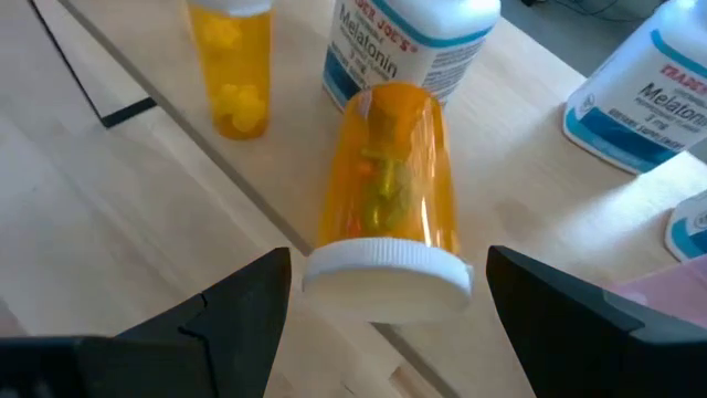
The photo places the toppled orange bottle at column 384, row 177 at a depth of 101 mm.
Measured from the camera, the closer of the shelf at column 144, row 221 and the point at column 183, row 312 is the point at column 183, row 312.
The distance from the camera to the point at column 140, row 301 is 235 mm.
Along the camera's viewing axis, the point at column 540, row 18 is 2202 mm out.
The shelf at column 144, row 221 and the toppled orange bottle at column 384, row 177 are 231 mm apart.
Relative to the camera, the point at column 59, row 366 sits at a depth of 35 mm.
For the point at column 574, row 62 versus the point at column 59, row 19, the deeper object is the point at column 574, row 62.
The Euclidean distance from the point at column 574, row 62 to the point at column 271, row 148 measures 2431 mm.
